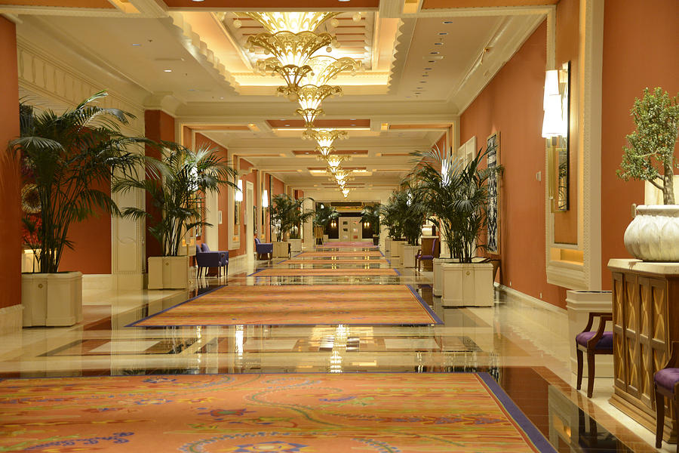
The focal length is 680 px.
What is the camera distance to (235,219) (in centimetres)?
2284

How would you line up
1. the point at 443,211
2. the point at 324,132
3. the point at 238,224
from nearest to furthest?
1. the point at 443,211
2. the point at 324,132
3. the point at 238,224

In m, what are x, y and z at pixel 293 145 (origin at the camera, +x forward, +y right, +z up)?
(21.98, -1.47, 2.62)

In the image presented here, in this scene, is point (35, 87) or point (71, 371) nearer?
point (71, 371)

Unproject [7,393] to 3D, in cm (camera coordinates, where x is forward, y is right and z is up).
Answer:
(486, -237, -119)

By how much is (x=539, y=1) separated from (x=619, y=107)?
213 cm

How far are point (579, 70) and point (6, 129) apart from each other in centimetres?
633

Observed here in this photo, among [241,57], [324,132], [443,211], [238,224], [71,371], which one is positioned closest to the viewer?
[71,371]

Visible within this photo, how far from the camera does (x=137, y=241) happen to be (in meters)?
13.6

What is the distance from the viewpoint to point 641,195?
5539 millimetres

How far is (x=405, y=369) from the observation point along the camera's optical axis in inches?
219

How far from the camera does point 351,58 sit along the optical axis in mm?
12031

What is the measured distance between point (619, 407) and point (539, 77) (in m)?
5.48

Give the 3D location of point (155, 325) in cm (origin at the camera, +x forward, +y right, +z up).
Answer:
(826, -224, -120)

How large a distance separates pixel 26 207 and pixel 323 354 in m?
8.80

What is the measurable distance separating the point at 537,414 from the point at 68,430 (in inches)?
110

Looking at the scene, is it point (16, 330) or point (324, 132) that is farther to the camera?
point (324, 132)

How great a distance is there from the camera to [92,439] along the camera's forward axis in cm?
371

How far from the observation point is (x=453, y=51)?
10758mm

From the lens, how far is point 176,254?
43.4 feet

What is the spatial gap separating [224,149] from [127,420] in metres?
17.6

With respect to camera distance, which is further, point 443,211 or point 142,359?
point 443,211

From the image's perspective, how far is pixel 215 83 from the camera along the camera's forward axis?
1280 centimetres
